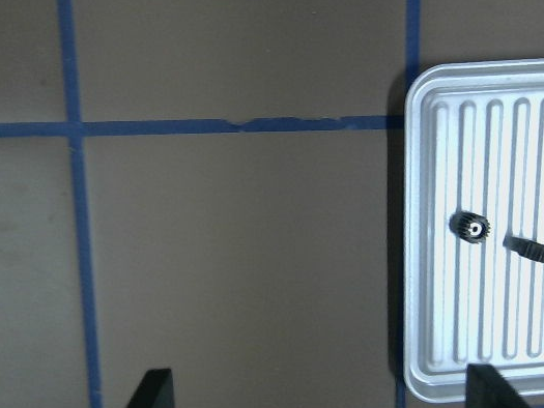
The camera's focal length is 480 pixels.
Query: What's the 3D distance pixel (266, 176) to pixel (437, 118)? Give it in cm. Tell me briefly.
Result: The straight-line distance between pixel (266, 176) and pixel (437, 118) is 13.2 centimetres.
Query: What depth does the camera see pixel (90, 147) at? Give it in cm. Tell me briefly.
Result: The z-distance from the camera to pixel (90, 147) is 34.9 centimetres.
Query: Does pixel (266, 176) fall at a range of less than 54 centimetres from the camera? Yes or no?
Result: Yes.
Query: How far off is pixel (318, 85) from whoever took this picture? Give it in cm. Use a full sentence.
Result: Relative to the camera, pixel (318, 85) sits at a depth of 34.6 centimetres.
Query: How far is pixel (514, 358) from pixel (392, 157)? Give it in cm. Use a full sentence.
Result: Pixel (392, 157) lies at a distance from pixel (514, 358) of about 19.6 centimetres.
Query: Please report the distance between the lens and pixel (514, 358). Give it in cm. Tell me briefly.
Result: The camera's distance to pixel (514, 358) comes out to 38.9 centimetres.
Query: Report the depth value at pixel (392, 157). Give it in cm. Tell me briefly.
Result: The z-distance from the camera to pixel (392, 157) is 35.7 centimetres.
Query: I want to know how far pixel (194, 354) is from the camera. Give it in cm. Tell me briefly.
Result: From the lens, pixel (194, 354) is about 38.1 centimetres away.
